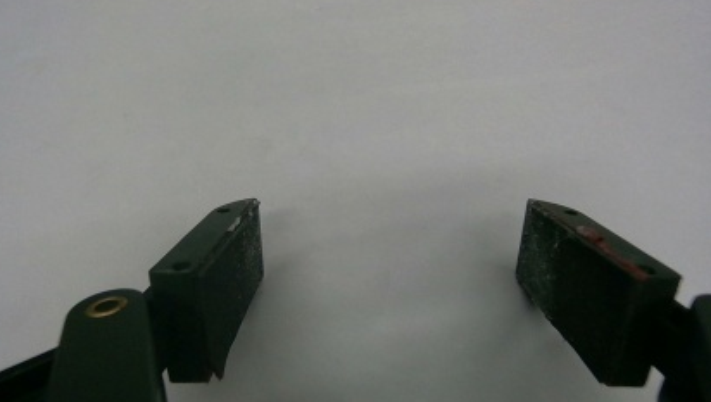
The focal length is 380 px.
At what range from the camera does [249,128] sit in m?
0.145

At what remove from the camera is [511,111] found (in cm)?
14.3

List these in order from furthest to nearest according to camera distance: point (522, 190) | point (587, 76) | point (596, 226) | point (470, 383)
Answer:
point (587, 76), point (522, 190), point (470, 383), point (596, 226)

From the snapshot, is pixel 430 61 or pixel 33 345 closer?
pixel 33 345

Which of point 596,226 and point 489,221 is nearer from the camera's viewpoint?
point 596,226

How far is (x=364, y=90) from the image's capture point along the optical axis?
0.494 ft

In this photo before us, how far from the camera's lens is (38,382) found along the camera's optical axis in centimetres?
6.1

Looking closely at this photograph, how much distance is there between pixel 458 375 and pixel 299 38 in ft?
0.476

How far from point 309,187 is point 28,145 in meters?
0.115

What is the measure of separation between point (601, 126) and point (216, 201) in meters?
0.142

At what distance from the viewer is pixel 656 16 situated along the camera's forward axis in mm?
162

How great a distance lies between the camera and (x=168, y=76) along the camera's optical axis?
15.9 cm

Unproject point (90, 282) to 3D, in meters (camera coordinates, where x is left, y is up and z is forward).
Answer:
(0.086, -0.026, 0.121)

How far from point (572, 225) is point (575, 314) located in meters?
0.018

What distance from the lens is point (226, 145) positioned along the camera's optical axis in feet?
0.465

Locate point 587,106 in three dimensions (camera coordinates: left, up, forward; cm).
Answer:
(-8.8, 3.6, 14.2)

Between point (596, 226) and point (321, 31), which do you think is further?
point (321, 31)

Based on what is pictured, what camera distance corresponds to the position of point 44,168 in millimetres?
141

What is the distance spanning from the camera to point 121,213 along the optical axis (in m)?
0.131

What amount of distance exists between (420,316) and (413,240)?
0.024 m

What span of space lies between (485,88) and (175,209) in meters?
0.125

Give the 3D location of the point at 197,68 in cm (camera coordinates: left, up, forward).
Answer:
(6.8, 5.7, 16.0)

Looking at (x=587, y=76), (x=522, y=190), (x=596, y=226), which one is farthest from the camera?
(x=587, y=76)
